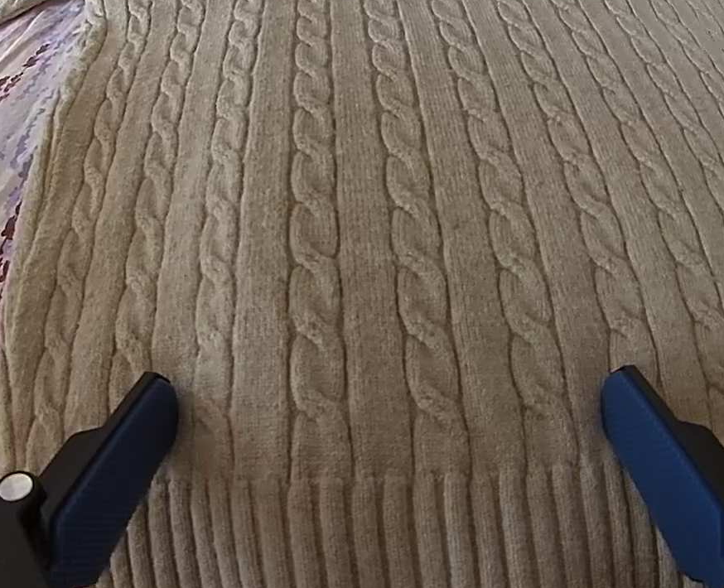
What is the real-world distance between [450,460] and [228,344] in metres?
0.06

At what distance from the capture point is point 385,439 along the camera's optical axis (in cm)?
10.4

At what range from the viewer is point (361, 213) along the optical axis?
129mm

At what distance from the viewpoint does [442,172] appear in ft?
0.45

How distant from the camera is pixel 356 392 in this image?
109 millimetres

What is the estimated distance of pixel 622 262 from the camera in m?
0.12

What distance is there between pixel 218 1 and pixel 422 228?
139 millimetres

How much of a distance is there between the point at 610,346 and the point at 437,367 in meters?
0.04

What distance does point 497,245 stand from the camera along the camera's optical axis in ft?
0.41

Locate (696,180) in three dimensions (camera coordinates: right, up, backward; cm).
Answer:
(10.4, 3.3, -13.1)

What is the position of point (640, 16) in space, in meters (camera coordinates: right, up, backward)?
(0.123, 0.120, -0.174)

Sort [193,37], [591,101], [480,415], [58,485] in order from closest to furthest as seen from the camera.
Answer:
[58,485], [480,415], [591,101], [193,37]

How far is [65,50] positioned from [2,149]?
0.06 metres

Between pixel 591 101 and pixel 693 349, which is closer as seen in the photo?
pixel 693 349

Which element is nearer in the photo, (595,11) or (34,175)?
(34,175)

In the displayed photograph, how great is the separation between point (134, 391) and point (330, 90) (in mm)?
106

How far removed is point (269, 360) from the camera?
0.368 ft

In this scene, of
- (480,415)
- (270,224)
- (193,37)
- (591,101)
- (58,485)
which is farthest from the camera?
(193,37)

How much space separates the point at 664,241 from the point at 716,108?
76 millimetres

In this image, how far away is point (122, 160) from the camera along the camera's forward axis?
144mm

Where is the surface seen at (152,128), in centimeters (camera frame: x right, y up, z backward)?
(-7.0, 5.3, -15.1)

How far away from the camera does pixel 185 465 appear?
104 millimetres

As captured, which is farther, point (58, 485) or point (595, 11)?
point (595, 11)
